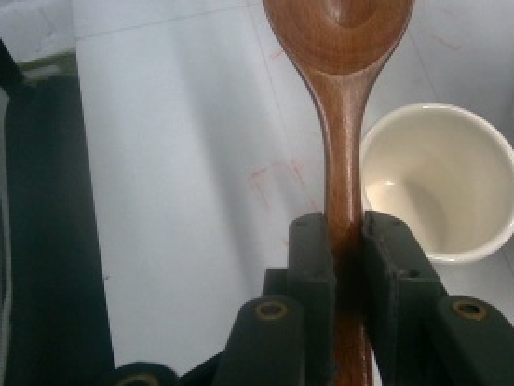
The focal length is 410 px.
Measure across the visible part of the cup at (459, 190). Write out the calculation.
Physical span ≈ 6.2 cm
Edge pixels: (374, 123), (512, 232)
Apparent span = √((512 - 374)² + (232 - 123)²) = 176 px
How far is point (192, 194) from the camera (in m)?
0.215
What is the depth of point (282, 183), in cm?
21.9
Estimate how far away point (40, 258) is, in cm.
26.1
